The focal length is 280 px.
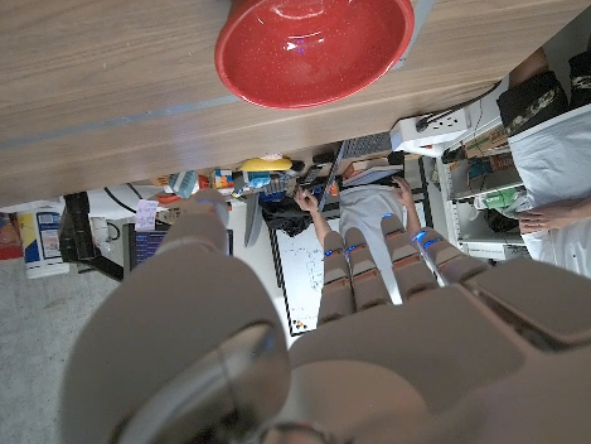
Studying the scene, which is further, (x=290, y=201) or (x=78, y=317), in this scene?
(x=290, y=201)

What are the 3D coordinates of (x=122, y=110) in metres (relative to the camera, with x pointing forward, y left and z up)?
(0.377, 0.215, 0.128)

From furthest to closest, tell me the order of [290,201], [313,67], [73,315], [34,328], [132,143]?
[290,201], [73,315], [34,328], [132,143], [313,67]

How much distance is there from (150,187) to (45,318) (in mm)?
804

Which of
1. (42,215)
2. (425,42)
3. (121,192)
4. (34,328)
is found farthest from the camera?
(34,328)

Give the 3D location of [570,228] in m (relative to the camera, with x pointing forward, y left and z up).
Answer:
(1.068, -1.142, -0.026)

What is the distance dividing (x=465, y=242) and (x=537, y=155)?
105.4cm

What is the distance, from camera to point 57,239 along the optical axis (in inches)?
39.45

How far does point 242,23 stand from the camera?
0.795ft

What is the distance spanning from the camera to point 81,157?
19.46 inches

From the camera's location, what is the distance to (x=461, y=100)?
0.531 meters

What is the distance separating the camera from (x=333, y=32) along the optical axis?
28.4 cm

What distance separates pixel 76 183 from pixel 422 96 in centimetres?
70.1

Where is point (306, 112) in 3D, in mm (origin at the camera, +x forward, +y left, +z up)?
(467, -21, 164)

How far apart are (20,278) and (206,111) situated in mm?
1191

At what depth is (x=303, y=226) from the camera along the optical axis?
1882mm

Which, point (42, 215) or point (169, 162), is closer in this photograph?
point (169, 162)

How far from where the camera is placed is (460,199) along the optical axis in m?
2.076

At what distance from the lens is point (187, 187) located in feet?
2.580

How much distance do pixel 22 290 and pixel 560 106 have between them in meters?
2.158

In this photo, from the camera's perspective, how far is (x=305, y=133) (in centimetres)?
55.7

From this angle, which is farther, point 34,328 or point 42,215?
point 34,328

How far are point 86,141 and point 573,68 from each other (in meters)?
1.547
